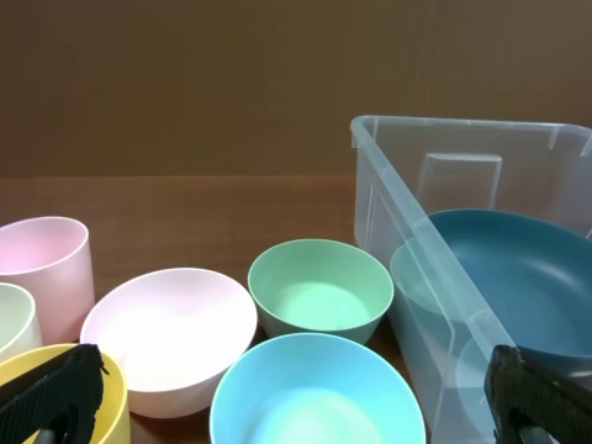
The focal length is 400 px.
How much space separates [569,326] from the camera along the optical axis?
0.34 meters

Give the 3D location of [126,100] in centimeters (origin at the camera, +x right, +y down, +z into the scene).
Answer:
(-22.9, -16.4, 54.1)

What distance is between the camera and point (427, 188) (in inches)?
18.30

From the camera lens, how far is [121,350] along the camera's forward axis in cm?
30.2

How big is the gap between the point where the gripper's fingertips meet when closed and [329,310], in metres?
0.27

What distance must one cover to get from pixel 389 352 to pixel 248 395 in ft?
0.42

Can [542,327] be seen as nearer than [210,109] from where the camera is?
Yes

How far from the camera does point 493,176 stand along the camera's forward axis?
1.533 ft

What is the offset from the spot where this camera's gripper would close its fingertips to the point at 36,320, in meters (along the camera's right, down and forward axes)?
(-0.151, 0.023, 0.137)

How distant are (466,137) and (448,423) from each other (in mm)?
322

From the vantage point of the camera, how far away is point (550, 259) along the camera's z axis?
38.9cm

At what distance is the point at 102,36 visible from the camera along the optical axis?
1.639 ft

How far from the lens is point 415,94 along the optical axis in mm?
588

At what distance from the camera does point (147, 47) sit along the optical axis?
20.17 inches

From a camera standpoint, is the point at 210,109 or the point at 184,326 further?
the point at 210,109

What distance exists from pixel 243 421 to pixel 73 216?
359mm

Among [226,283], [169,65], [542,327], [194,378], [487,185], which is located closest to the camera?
[194,378]

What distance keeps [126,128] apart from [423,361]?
48.8 cm

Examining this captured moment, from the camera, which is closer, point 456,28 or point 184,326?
point 184,326

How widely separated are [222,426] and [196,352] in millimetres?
96

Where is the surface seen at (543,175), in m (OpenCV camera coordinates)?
(0.299, -0.056, 0.480)

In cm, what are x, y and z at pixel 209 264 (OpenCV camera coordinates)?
(-9.0, 4.4, 41.4)

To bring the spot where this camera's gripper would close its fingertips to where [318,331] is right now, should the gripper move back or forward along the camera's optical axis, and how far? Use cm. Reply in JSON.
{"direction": "forward", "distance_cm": 17.8}

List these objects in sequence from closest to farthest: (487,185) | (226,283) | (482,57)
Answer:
1. (226,283)
2. (487,185)
3. (482,57)

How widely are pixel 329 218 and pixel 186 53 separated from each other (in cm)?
28.5

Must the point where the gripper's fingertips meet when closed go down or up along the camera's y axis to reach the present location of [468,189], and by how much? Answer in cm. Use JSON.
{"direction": "up", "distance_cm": 7.2}

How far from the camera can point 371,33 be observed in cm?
53.9
